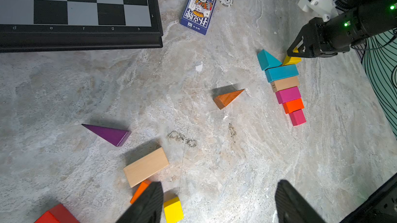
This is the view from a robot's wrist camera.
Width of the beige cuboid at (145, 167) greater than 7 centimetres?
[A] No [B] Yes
A
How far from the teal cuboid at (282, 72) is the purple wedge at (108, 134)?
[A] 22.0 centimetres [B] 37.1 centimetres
B
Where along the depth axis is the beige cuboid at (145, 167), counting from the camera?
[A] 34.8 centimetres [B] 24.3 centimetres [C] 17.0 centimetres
B
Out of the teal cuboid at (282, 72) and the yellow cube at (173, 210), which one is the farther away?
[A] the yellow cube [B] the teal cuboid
B
